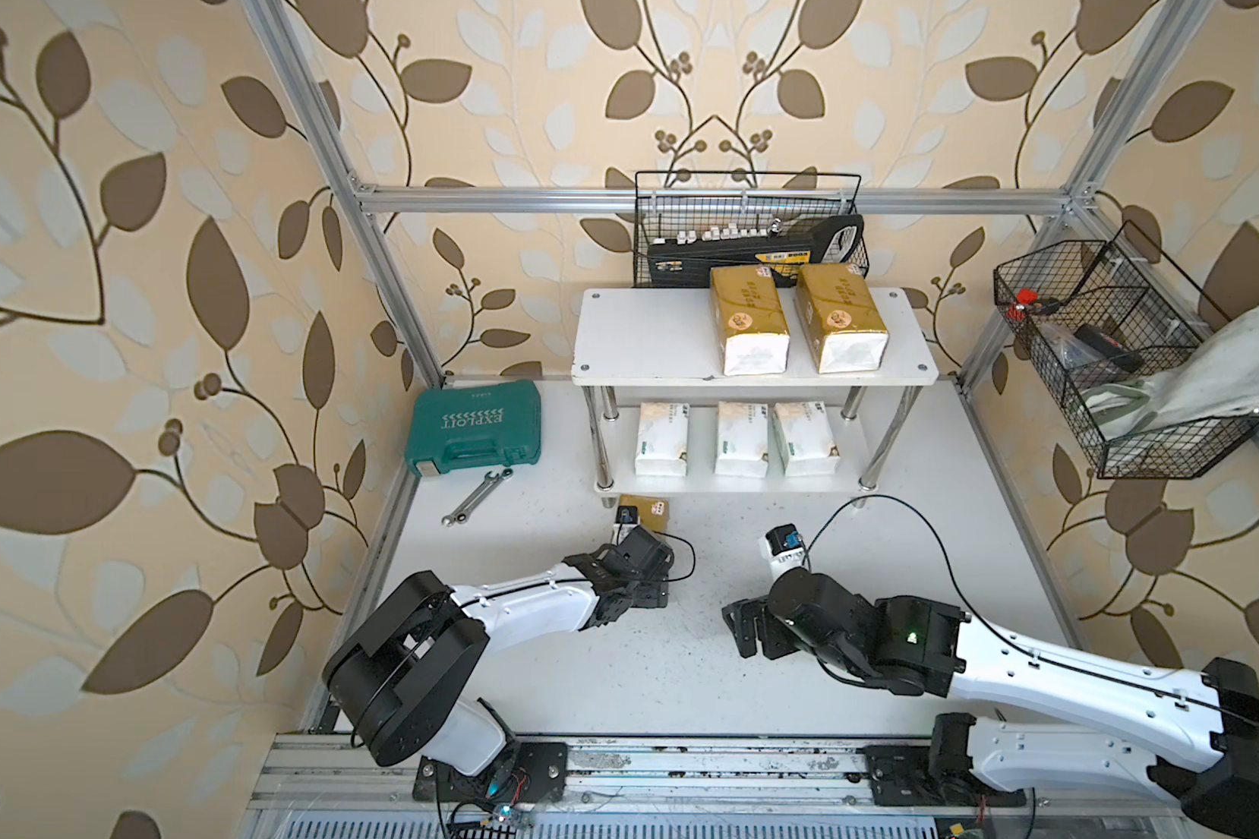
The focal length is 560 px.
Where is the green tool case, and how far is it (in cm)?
(496, 424), 108.8 cm
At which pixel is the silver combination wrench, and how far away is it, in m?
(459, 516), 1.011 m
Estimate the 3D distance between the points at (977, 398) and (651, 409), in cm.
76.7
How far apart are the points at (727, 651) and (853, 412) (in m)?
0.505
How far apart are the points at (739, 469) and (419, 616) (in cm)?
59.6
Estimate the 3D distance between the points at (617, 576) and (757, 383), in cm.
31.3
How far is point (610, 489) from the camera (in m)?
0.975
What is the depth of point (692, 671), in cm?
84.5
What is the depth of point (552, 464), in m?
1.088
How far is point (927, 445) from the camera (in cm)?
111.7
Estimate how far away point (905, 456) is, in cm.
109.1
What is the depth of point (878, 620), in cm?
54.6
